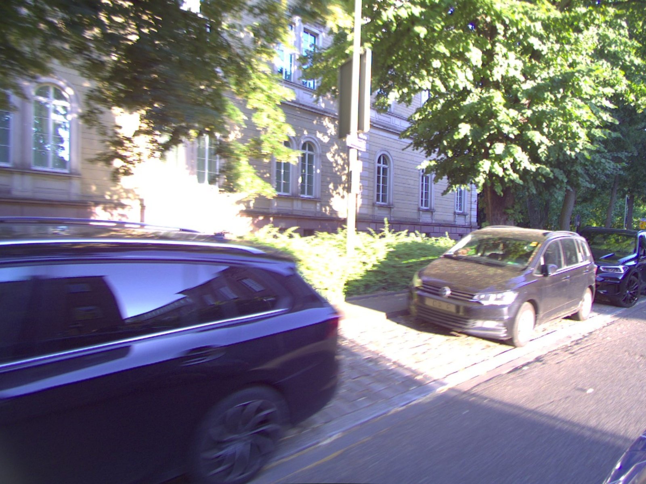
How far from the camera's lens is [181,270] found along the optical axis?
7.90 ft

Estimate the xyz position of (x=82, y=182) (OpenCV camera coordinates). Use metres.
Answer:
(-9.48, -2.25, 16.03)

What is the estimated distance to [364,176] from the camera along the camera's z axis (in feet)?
84.6

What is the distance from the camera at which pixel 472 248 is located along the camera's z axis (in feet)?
22.9

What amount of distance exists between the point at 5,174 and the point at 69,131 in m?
2.70

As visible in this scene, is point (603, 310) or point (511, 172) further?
point (511, 172)

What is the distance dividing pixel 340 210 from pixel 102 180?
13432 mm

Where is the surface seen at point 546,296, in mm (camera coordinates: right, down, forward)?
(3356, 785, 5943)

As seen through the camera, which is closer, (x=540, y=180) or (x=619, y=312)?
(x=619, y=312)

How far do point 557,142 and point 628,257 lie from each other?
391cm

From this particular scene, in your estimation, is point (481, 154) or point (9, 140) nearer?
point (481, 154)

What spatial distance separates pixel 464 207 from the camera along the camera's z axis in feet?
114

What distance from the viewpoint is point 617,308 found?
8740 mm

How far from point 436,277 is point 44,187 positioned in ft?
50.5

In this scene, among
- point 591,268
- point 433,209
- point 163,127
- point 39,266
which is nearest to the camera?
point 39,266

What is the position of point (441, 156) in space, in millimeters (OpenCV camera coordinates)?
(4595, -3177, 15381)

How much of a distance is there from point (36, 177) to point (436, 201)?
25.5 m

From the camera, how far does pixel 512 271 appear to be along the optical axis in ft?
18.7

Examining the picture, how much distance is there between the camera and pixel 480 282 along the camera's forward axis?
5549 millimetres

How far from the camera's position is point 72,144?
51.7 ft

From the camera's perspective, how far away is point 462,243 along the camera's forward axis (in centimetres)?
713

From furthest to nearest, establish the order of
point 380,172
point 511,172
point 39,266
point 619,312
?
point 380,172 > point 511,172 > point 619,312 > point 39,266

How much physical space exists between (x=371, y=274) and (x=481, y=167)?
517 cm
